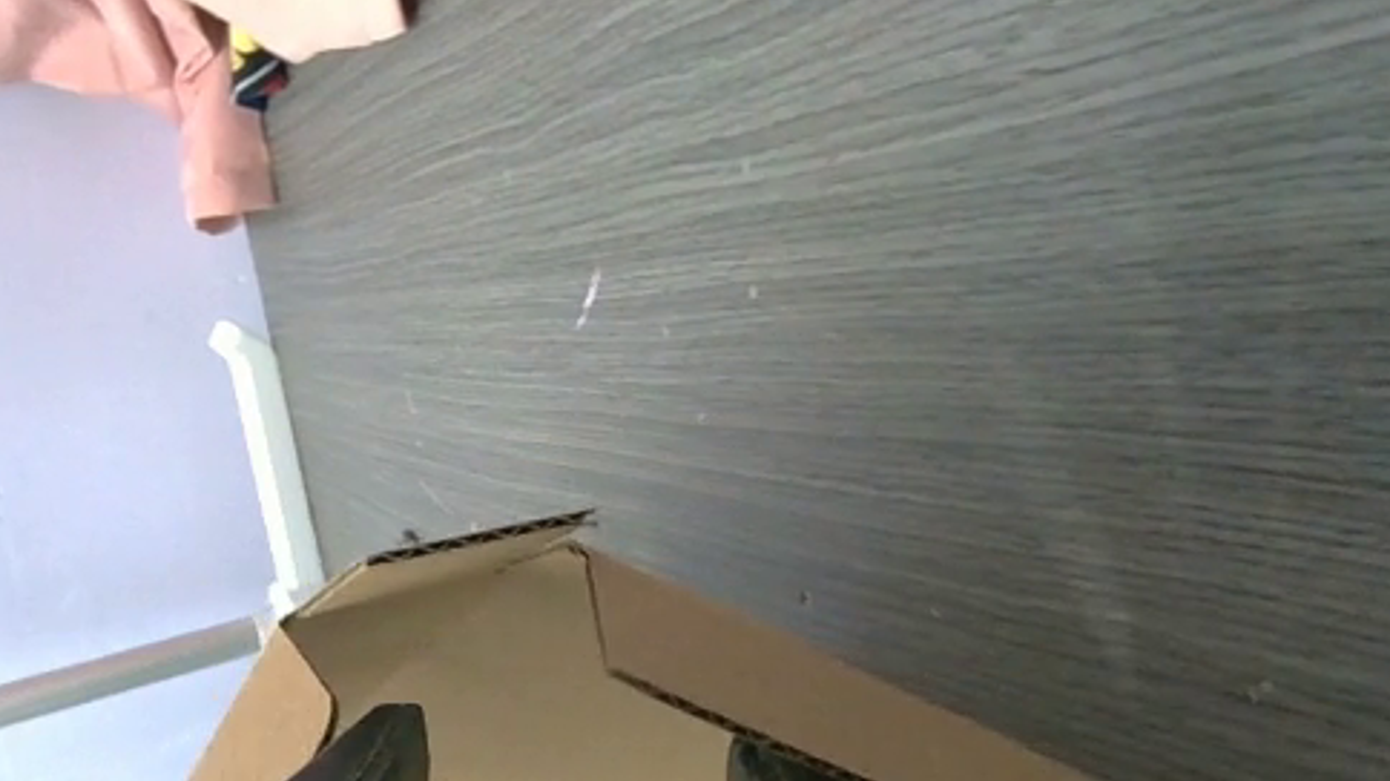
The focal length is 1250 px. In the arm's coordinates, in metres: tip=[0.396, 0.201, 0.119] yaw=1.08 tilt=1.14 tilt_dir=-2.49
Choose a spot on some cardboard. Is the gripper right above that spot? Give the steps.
Cardboard: at (587, 679)
Where the gripper would land: (680, 696)
Error right in the image ~ -0.016 m
Error up in the image ~ -0.005 m
Image right, in the arm's axes = (cos(yaw), sin(yaw)) = (cos(1.08), sin(1.08)) = (0.471, 0.882)
Image up, in the arm's axes = (-sin(yaw), cos(yaw)) = (-0.882, 0.471)
Move = error right * image right + error up * image up = -0.016 * (0.471, 0.882) + (-0.005) * (-0.882, 0.471) = (-0.003, -0.016) m
Goal = tip + move = (0.396, 0.201) + (-0.003, -0.016) = (0.393, 0.185) m
Length of the move = sqrt((-0.003)**2 + (-0.016)**2) = 0.016 m
Lined up (within 0.02 m)? 0.016 < 0.02, so yes
